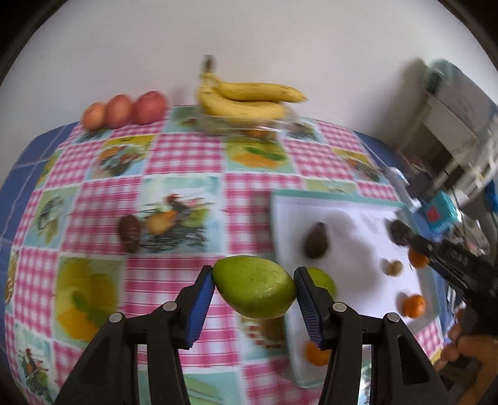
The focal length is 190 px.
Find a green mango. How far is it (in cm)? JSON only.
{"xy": [254, 287], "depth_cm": 9.3}
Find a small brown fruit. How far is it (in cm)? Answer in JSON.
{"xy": [392, 267], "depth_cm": 21.5}
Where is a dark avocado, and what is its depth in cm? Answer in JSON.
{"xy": [129, 229], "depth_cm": 17.5}
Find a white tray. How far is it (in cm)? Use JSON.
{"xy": [352, 218], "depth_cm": 26.6}
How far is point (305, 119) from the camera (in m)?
0.42
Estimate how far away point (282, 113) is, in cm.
30.9
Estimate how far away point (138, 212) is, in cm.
21.3
